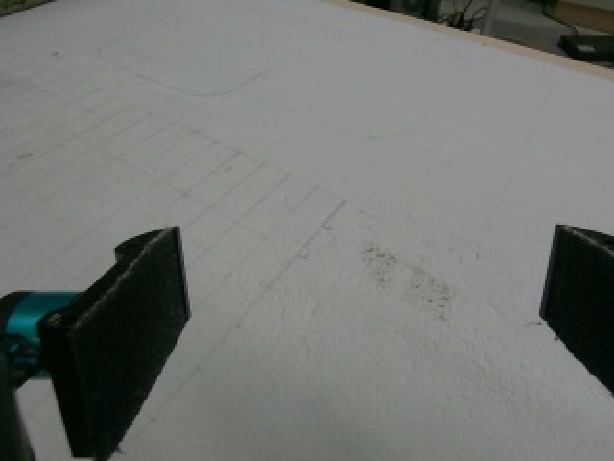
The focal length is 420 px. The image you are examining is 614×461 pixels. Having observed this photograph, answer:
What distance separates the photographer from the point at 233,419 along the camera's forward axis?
0.15 meters

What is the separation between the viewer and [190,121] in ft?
0.95

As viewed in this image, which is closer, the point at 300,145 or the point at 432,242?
the point at 432,242

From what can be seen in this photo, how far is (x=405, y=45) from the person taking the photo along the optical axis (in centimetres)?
37.9

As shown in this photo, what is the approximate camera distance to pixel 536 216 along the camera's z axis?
23.1cm

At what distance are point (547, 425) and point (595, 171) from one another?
7.00 inches

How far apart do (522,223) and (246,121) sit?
0.612 ft

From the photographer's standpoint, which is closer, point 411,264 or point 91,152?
point 411,264

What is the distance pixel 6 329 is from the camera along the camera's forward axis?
7.0 centimetres

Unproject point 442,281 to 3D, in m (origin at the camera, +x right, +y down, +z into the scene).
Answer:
(0.065, 0.025, 0.199)

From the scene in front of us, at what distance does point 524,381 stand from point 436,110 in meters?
0.20

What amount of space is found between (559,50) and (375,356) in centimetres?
225.8

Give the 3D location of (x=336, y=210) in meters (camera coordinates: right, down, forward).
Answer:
(0.017, -0.011, 0.232)

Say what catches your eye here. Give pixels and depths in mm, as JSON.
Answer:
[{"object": "white gridded mat", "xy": [317, 145], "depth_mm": 273}]

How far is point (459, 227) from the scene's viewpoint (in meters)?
0.22

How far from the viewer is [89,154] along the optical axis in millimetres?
262

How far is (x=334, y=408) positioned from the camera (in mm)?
158

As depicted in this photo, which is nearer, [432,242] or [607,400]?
[607,400]
